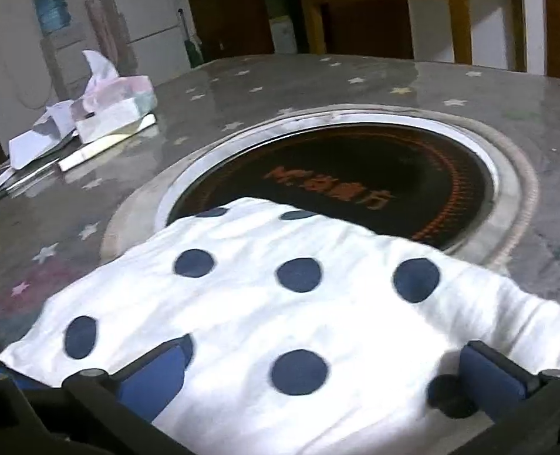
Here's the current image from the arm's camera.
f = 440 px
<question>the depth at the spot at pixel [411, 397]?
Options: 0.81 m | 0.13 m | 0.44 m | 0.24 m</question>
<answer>0.13 m</answer>
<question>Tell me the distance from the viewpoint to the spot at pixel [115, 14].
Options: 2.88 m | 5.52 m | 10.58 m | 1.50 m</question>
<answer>2.88 m</answer>
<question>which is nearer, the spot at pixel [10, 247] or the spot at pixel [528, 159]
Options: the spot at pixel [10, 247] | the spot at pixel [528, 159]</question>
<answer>the spot at pixel [528, 159]</answer>
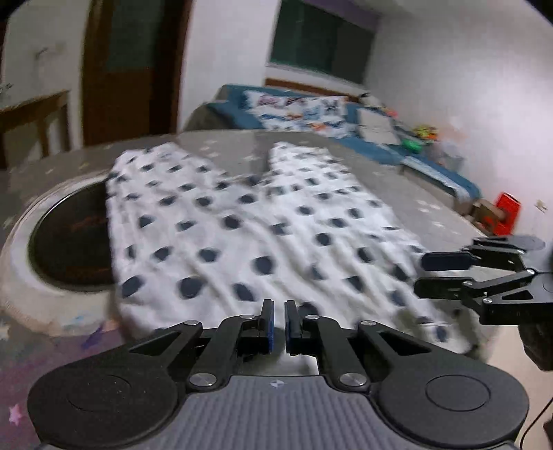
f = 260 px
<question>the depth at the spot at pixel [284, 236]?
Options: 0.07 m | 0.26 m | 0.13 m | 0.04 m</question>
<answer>0.26 m</answer>
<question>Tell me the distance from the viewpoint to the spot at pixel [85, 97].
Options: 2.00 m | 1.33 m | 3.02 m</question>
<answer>1.33 m</answer>
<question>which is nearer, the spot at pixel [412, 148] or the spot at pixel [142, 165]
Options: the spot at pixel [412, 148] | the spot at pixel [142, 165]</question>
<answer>the spot at pixel [142, 165]</answer>
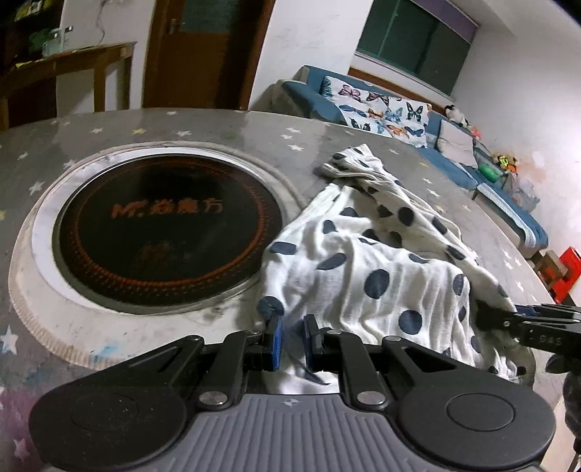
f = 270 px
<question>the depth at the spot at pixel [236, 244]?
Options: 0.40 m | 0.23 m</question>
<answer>0.23 m</answer>
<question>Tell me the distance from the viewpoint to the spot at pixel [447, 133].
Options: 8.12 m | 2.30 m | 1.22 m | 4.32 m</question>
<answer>2.30 m</answer>
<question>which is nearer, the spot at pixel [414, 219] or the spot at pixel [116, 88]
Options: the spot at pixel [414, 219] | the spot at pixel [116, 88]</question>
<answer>the spot at pixel [414, 219]</answer>
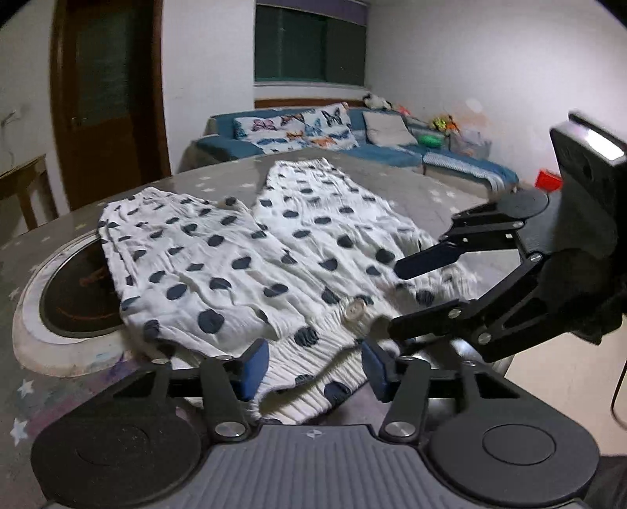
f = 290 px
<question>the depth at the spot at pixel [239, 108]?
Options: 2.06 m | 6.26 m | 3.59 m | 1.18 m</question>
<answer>2.06 m</answer>
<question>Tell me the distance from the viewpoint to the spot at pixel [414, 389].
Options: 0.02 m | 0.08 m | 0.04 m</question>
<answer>0.08 m</answer>
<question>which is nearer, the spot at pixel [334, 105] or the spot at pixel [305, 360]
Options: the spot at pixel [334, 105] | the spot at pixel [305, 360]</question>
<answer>the spot at pixel [305, 360]</answer>
